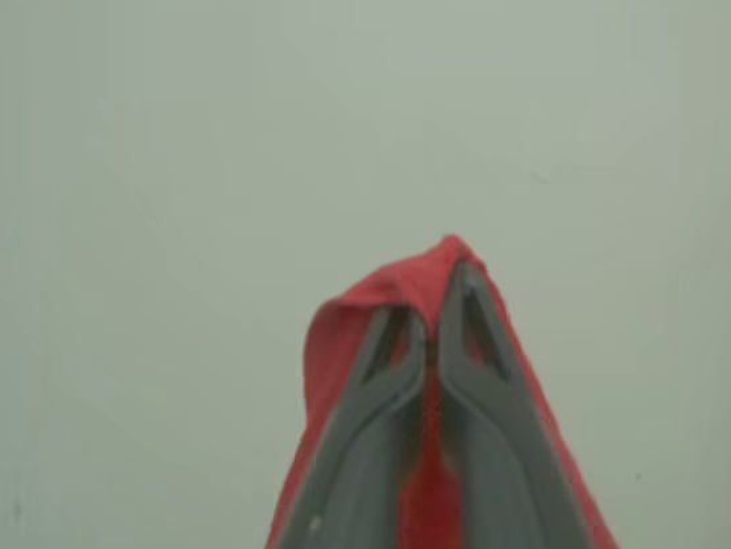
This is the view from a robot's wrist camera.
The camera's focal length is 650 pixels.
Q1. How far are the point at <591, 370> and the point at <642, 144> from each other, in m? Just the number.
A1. 0.23

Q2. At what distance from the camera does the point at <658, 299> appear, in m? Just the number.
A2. 0.63

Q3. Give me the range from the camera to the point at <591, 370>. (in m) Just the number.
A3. 0.62

